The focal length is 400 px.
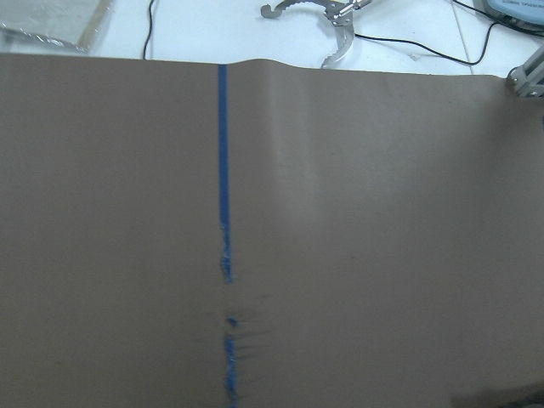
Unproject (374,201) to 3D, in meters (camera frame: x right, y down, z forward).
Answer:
(0.109, -0.005, 0.422)

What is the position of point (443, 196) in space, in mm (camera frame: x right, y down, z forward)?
(187, -11, 434)

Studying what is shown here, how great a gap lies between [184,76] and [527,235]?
0.419m

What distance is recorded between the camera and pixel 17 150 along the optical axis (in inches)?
15.69

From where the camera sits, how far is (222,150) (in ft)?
1.390

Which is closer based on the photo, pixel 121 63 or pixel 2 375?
pixel 2 375

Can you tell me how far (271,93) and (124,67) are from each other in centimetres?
16.9

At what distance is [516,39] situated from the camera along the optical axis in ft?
2.245

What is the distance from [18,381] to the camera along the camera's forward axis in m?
0.325

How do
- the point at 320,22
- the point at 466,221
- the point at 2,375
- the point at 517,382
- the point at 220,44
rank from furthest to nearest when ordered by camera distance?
1. the point at 320,22
2. the point at 220,44
3. the point at 466,221
4. the point at 517,382
5. the point at 2,375

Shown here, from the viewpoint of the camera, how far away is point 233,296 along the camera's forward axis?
369 mm

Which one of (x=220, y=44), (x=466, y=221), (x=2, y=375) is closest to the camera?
(x=2, y=375)

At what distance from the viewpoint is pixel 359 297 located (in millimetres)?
382

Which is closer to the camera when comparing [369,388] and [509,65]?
[369,388]

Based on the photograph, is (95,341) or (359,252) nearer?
(95,341)

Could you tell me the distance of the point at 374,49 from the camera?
0.638 m

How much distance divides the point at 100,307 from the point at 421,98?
421 millimetres

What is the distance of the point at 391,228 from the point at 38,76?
16.38 inches

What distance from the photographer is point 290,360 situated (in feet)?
1.161

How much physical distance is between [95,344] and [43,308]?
0.187 ft

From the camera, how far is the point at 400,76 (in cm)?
48.9

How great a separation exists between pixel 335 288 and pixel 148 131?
254mm

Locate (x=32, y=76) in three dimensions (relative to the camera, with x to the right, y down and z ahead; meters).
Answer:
(-0.263, -0.143, 0.432)
